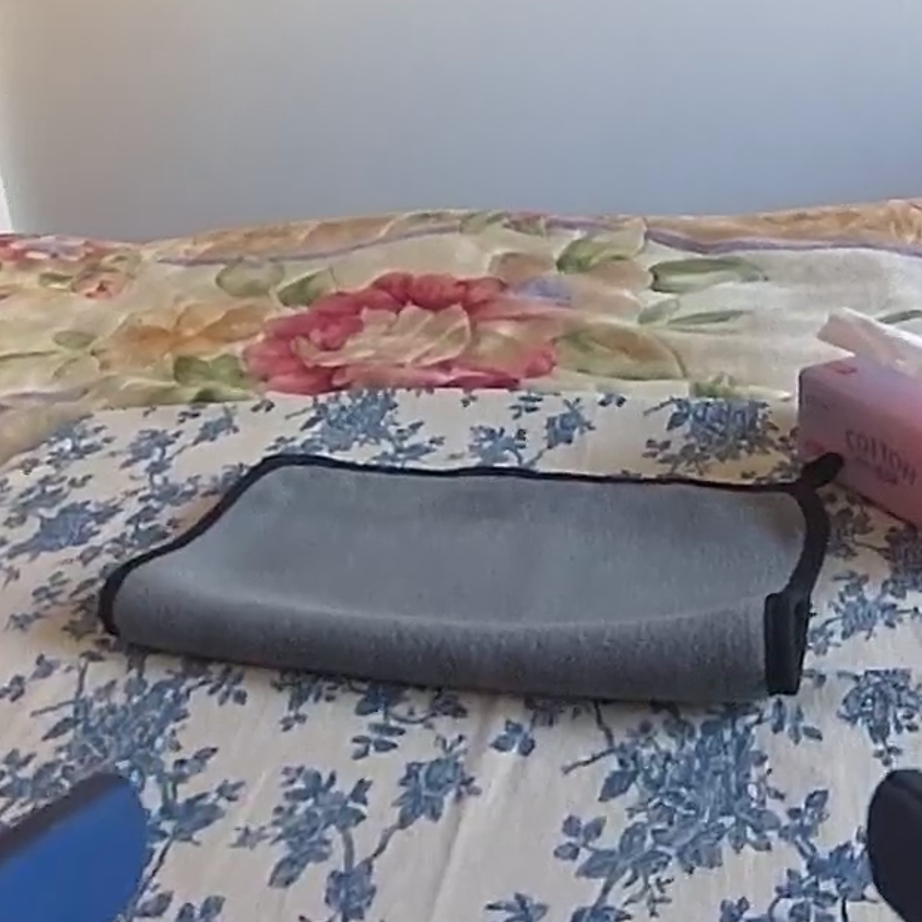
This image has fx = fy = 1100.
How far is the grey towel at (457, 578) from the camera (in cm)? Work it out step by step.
Actual size ~ 30.5 cm
Edges: (116, 572), (812, 586)
Apparent size = sqrt((812 - 116)**2 + (586 - 572)**2) = 696 px
Depth = focal length * actual size / apparent size = 1100 * 30.5 / 696 = 48.2 cm
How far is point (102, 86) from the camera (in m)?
1.88
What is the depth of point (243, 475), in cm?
57.4
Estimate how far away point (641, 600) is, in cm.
45.9
